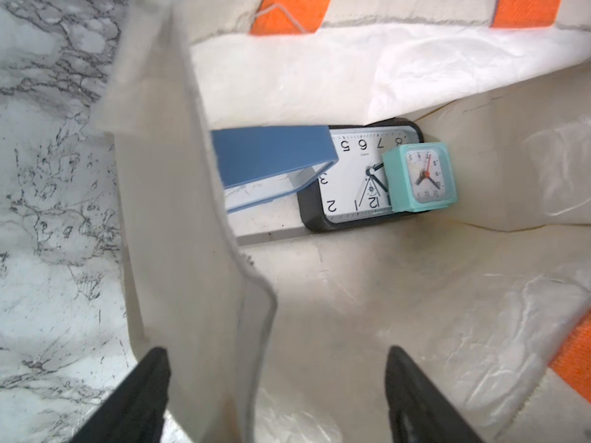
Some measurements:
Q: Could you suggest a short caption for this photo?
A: Clocks inside an open bag
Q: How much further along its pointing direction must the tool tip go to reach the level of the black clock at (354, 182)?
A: The black clock at (354, 182): 23.3 centimetres.
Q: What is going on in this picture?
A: A camera looks down into an open, pale bag holding two clocks and a blue open-ended box-like object, with a marbled surface to the left and two dark gripper tips at the bottom.
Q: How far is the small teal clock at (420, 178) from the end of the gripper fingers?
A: 27.0 centimetres.
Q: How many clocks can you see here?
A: There are two clocks.
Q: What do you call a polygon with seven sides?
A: A polygon with seven sides is called a heptagon.
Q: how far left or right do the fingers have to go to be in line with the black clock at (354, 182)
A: Approximately 8.5 centimetres to the right.
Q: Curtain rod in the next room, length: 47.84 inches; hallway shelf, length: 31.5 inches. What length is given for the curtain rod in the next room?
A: The curtain rod's length is given as 47.84 inches.
